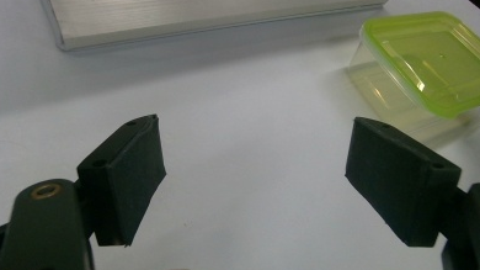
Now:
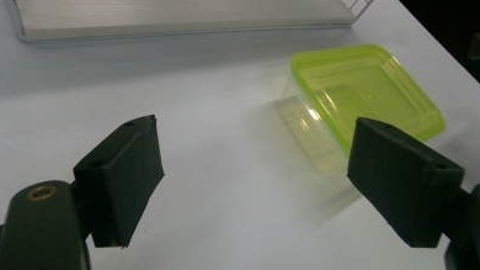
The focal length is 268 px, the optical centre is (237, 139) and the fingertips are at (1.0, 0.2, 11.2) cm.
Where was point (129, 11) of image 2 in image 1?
[156, 12]
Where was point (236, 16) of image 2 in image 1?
[260, 7]
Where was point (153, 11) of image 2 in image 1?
[178, 10]
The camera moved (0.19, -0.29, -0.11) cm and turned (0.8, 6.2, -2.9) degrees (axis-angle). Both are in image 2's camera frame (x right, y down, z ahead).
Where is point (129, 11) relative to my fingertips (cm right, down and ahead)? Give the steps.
Match in image 1: (156, 12)
Lens distortion: small
Without the rotation = (156, 12) rotated by (-0.8, -6.2, 2.9) degrees = (131, 7)
Shift in y = 7 − 11 = -4 px, too small to triangulate
Estimated depth ≈ 22.6 cm
Right of the camera = (x − centre x) × depth ÷ focal length = (129 − 237) × 22.6 ÷ 268 = -9.1 cm
Down from the camera = (y − centre y) × depth ÷ focal length = (11 − 139) × 22.6 ÷ 268 = -10.8 cm
From the fingertips = (right, down, depth) − fingertips = (-9.1, -10.8, 22.6) − (1.0, 0.2, 11.2) = (-10.1, -11.0, 11.4) cm
Would the fingertips close on that exact spot? no
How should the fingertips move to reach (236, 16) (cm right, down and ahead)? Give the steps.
Match in image 1: (260, 7)
Lens distortion: small
Without the rotation = (260, 7) rotated by (-0.8, -6.2, 2.9) degrees = (237, 13)
Shift in y = 13 − 16 = -3 px, too small to triangulate
Estimated depth ≈ 27.8 cm
Right of the camera = (x − centre x) × depth ÷ focal length = (236 − 237) × 27.8 ÷ 268 = -0.1 cm
Down from the camera = (y − centre y) × depth ÷ focal length = (16 − 139) × 27.8 ÷ 268 = -12.8 cm
From the fingertips = (right, down, depth) − fingertips = (-0.1, -12.8, 27.8) − (1.0, 0.2, 11.2) = (-1.1, -13.0, 16.6) cm
Would the fingertips close on that exact spot? no
